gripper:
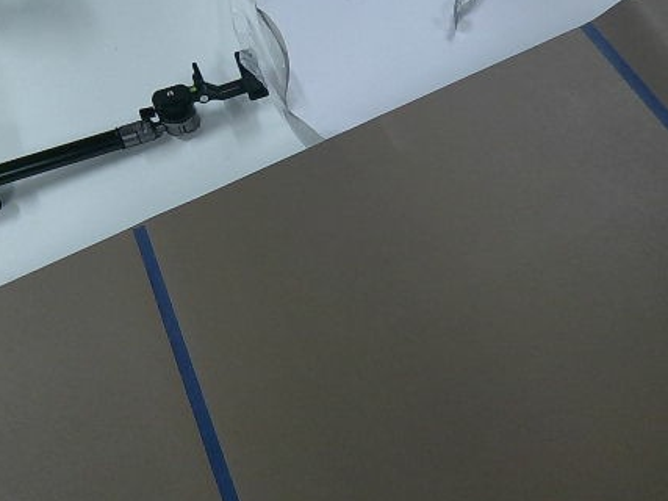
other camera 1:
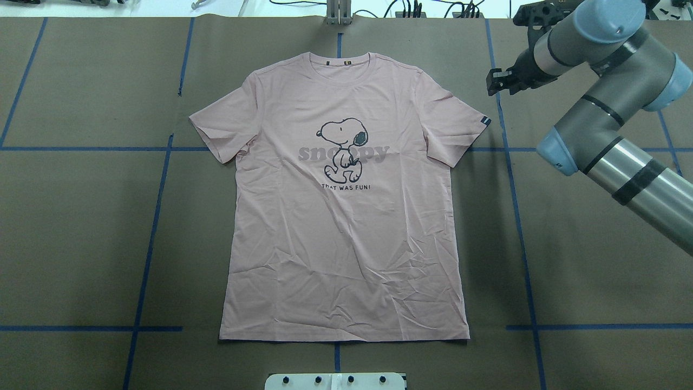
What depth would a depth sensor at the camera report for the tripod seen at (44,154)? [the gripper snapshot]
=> 71 centimetres
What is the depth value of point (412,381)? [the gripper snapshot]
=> 49 centimetres
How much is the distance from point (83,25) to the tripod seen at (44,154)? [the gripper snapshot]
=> 19 centimetres
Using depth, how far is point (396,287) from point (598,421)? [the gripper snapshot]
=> 16 centimetres
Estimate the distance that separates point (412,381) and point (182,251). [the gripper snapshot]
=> 20 centimetres
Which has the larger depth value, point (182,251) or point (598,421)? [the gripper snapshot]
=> point (182,251)
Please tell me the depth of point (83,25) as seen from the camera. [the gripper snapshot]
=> 82 centimetres
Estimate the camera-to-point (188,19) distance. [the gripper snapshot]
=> 80 centimetres
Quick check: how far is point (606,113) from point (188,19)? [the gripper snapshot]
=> 47 centimetres
